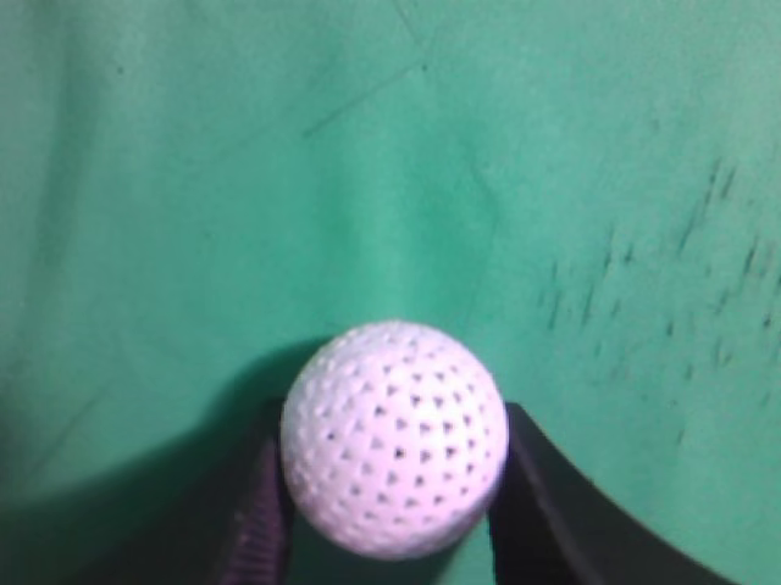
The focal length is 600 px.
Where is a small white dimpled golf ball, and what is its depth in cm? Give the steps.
Pixel: (394, 414)
Edges: (340, 546), (446, 334)
Span in the image = sqrt((446 - 340)**2 + (546 - 334)**2) = 237 px
Real span ~ 3.9 cm
Depth = focal length * real span / span in the image = 600 * 3.9 / 237 = 9.9 cm
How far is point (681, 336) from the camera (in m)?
0.127
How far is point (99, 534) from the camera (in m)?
0.134
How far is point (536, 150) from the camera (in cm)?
12.5
